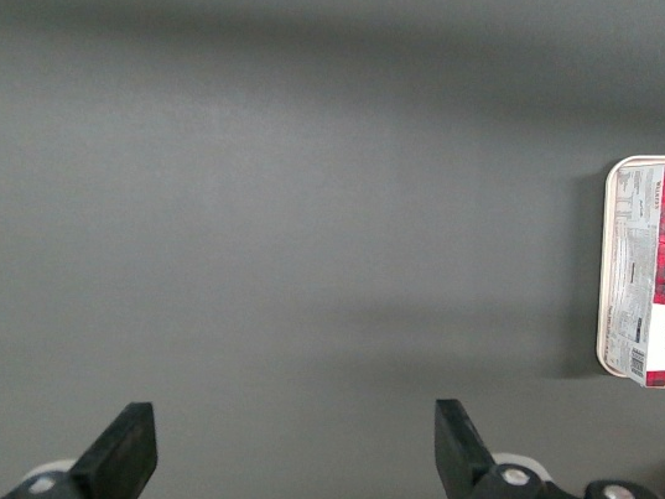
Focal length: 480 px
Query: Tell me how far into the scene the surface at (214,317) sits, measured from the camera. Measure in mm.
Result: 573mm
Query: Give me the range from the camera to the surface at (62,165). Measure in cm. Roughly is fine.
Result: 55cm
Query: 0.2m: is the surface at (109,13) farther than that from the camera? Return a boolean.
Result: true
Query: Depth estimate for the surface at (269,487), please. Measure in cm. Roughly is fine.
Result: 60cm
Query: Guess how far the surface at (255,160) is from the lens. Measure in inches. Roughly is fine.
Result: 22in
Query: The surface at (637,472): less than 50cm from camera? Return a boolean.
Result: false
